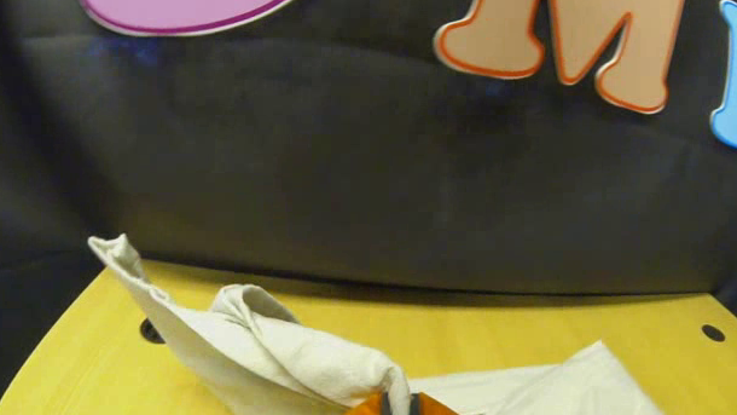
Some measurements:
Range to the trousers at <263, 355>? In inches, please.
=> Depth: 5.8 in.
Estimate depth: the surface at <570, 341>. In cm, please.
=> The camera is 41.0 cm from the surface at <570, 341>.
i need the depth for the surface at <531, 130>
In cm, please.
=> It's about 33.9 cm away.
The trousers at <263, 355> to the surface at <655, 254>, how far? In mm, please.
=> The distance is about 544 mm.
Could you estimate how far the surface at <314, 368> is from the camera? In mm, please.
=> About 139 mm.
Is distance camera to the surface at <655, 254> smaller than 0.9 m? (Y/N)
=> Y.
